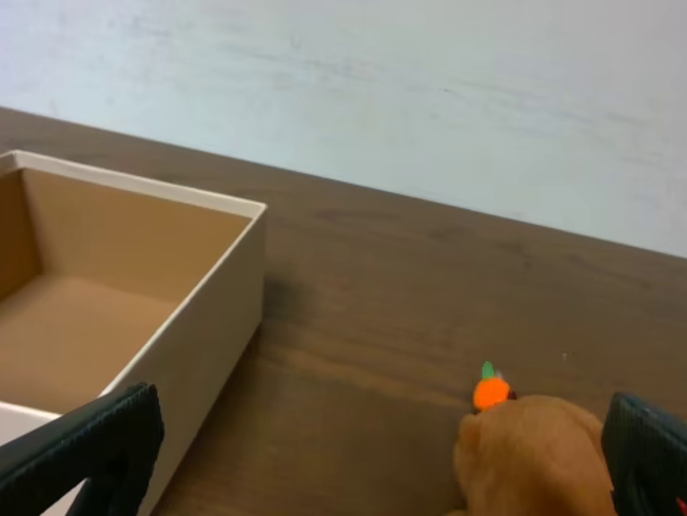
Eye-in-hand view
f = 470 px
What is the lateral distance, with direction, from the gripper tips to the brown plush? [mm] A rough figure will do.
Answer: right by 69 mm
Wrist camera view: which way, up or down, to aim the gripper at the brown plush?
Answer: down
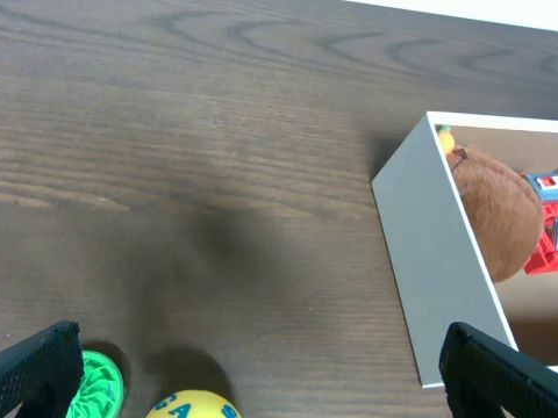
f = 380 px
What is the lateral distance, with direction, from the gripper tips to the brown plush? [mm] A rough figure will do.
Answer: right by 180 mm
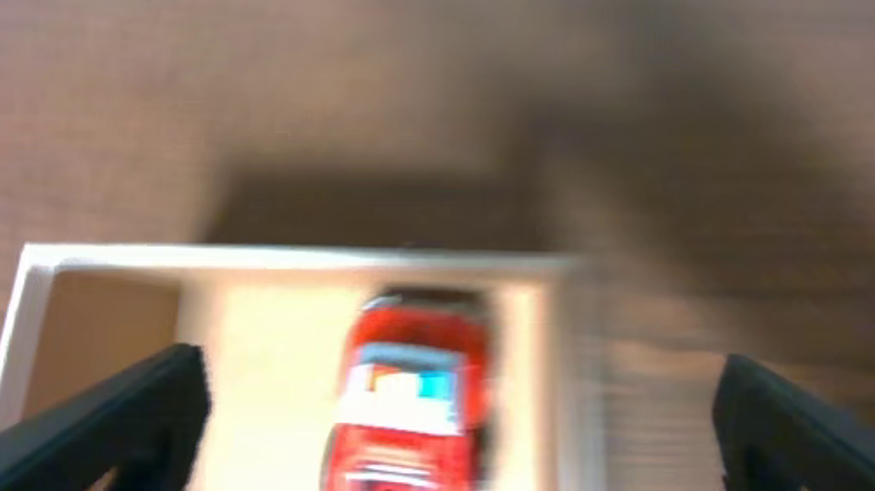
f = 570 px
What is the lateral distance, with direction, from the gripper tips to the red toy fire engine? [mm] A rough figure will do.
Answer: left by 15 mm
